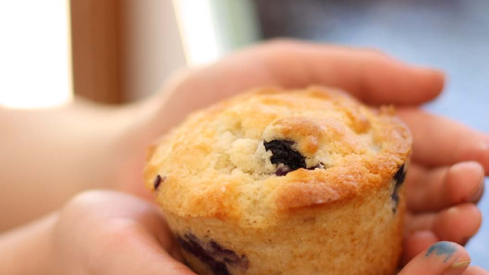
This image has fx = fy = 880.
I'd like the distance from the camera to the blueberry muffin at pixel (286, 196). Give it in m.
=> About 0.215 metres.
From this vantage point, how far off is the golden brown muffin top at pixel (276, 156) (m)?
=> About 0.230 metres.
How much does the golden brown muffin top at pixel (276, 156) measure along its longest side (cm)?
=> About 7.1 centimetres.
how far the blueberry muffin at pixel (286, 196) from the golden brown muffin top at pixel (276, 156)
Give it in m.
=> About 0.018 metres.
